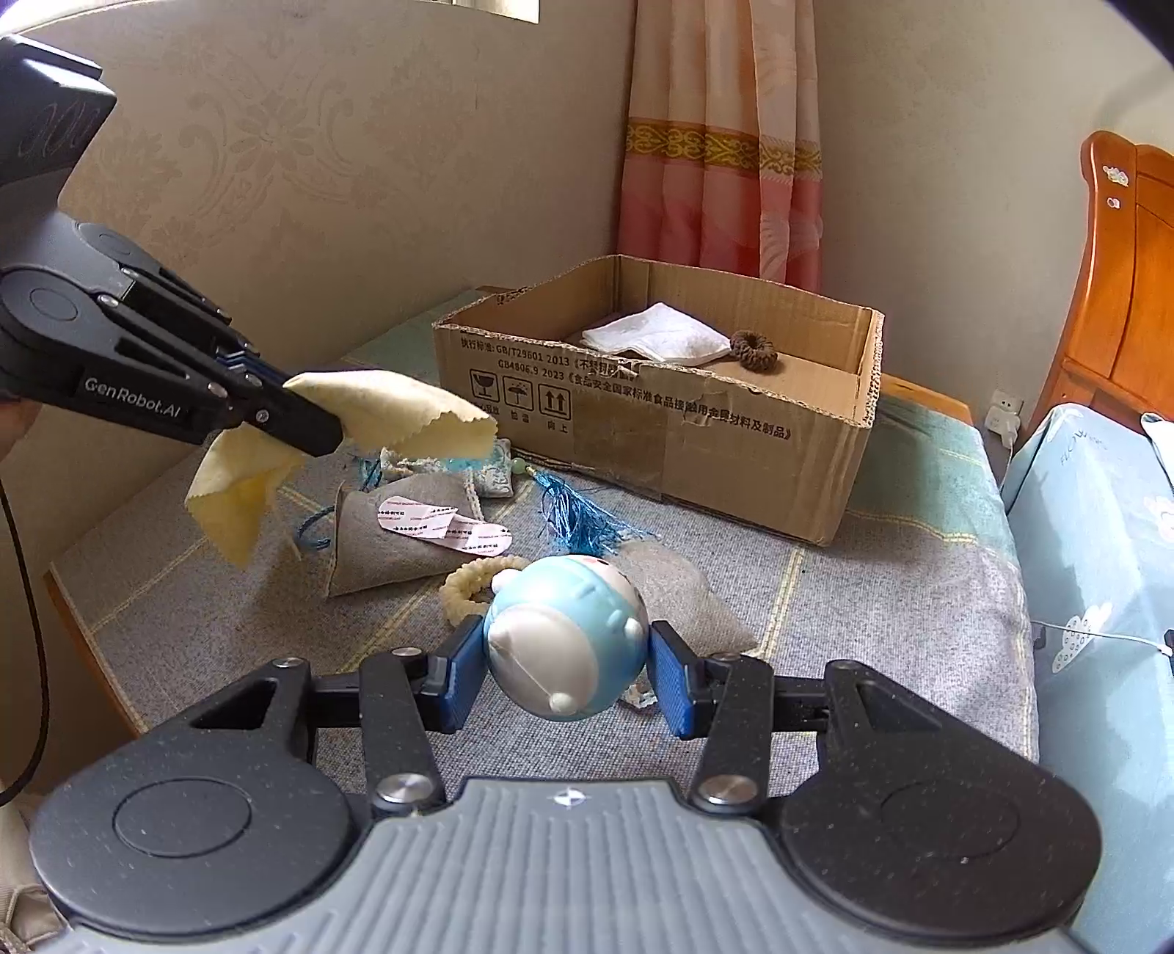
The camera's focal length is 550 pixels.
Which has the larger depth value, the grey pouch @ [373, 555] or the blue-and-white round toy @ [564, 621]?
The grey pouch.
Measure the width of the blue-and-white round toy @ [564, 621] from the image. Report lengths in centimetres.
~4.0cm.
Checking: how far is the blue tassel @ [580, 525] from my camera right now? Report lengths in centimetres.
~26.8cm.
